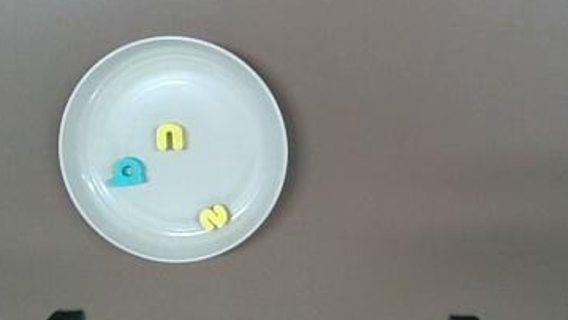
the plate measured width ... 0.198 metres
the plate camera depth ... 0.554 metres
